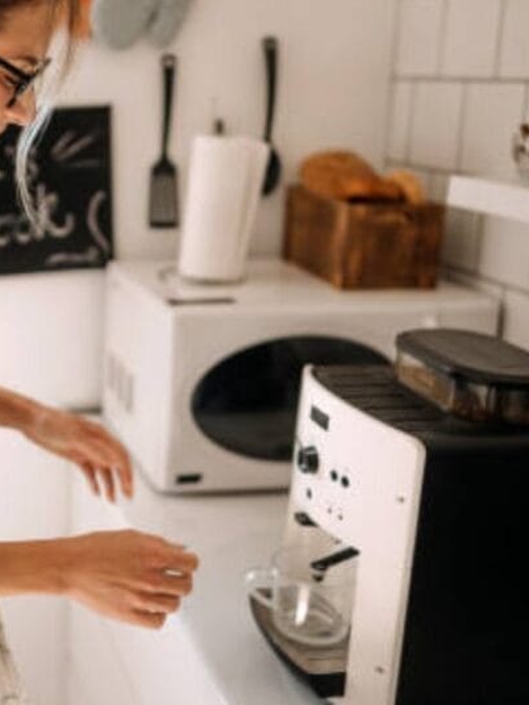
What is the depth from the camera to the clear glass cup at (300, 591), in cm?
111.9
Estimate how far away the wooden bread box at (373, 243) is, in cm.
155.6
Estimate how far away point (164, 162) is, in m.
1.752
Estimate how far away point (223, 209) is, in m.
1.556
